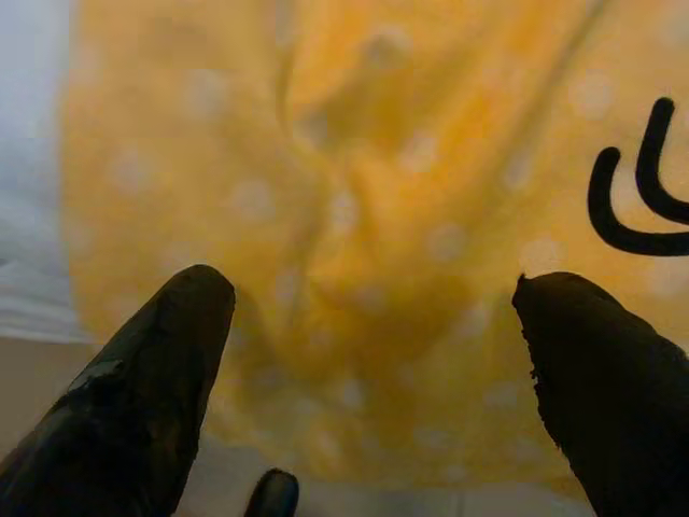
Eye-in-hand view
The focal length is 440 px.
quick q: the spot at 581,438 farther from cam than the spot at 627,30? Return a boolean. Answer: false
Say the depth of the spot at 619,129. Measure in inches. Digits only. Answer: 4.5
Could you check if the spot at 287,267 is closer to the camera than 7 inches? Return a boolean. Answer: true
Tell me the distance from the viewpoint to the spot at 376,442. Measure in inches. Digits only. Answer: 6.0
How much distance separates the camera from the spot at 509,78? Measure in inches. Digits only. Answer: 4.3
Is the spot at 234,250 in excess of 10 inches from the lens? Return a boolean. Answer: false
